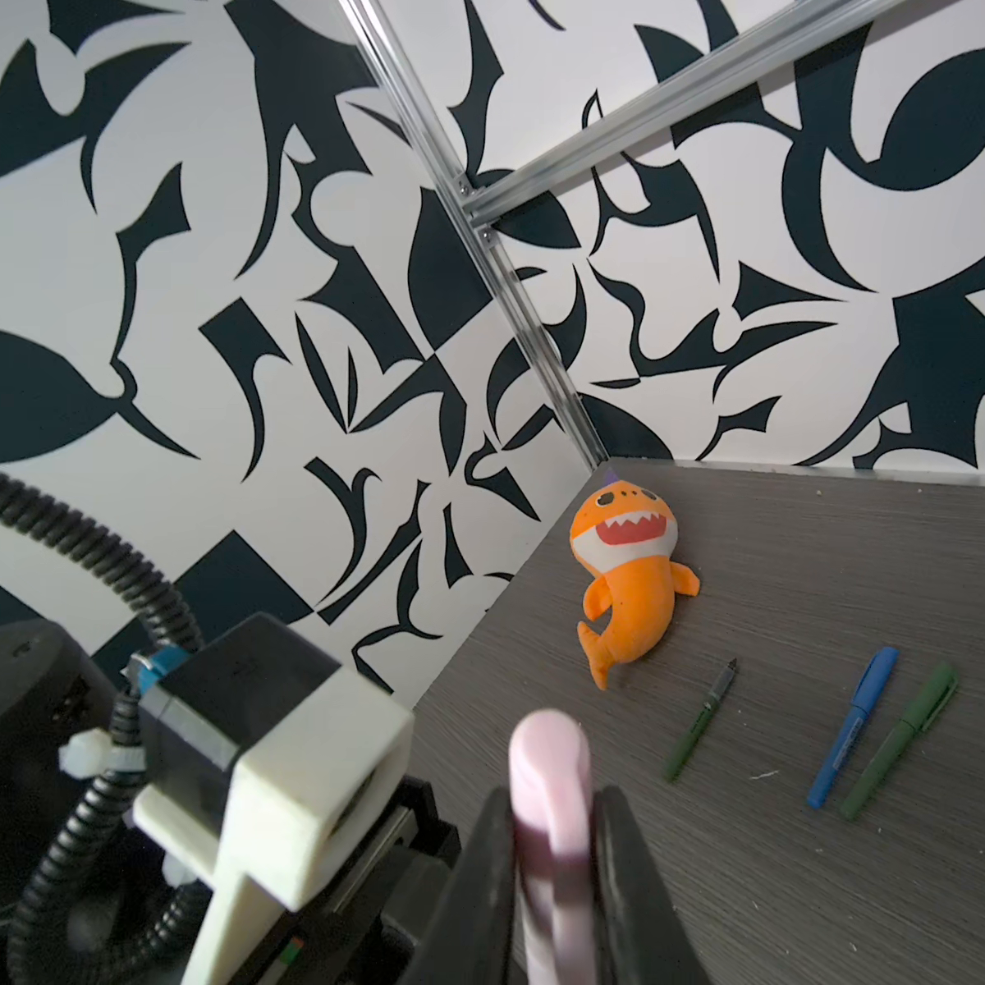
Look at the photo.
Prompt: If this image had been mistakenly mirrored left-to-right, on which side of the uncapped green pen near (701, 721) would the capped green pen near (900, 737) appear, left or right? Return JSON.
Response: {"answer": "left"}

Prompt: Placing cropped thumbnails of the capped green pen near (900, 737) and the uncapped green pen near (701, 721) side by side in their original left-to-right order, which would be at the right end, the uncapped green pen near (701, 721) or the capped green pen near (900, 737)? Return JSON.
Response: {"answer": "the capped green pen"}

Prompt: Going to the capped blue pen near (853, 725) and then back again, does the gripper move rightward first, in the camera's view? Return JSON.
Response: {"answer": "yes"}

